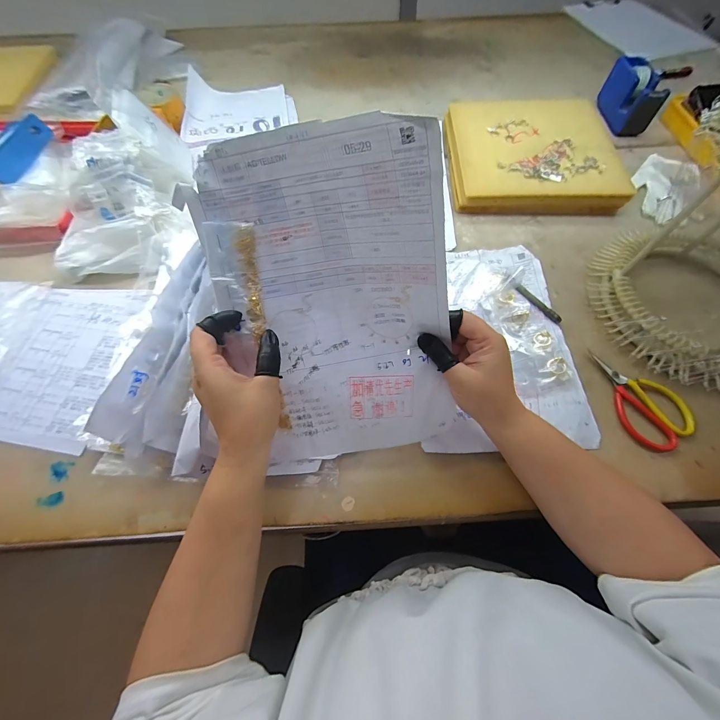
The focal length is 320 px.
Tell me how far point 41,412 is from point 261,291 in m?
0.332

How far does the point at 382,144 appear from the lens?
21.1 centimetres

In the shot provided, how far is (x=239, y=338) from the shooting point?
0.295m

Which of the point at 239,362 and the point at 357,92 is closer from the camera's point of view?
the point at 239,362

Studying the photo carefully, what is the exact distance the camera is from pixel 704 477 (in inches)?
13.42

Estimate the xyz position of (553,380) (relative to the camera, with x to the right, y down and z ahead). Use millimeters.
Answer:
(231, 25, 380)

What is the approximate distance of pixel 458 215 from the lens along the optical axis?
52.4 cm

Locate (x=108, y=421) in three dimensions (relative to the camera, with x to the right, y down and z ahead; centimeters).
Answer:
(-25.2, 6.1, 31.8)

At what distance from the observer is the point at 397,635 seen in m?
0.238

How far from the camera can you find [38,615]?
4.769 ft

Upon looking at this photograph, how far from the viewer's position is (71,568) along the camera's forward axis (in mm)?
1592

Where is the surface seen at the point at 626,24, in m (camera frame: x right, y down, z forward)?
(0.705, -0.887, 0.843)

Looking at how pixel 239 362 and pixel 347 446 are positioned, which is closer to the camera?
pixel 239 362

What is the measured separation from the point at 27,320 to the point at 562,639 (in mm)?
674

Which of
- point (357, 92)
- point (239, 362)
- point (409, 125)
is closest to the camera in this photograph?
point (409, 125)

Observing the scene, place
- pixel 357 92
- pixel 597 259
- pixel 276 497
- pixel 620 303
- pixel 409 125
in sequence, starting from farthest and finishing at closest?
1. pixel 357 92
2. pixel 597 259
3. pixel 620 303
4. pixel 276 497
5. pixel 409 125

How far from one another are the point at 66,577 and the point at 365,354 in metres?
2.192

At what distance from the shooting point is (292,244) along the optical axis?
0.919 ft

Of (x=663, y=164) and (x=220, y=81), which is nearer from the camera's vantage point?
(x=663, y=164)

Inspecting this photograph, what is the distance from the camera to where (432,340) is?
0.984ft

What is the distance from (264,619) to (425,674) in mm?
315

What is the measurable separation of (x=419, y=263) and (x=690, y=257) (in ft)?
1.568

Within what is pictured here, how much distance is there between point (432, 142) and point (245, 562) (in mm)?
340
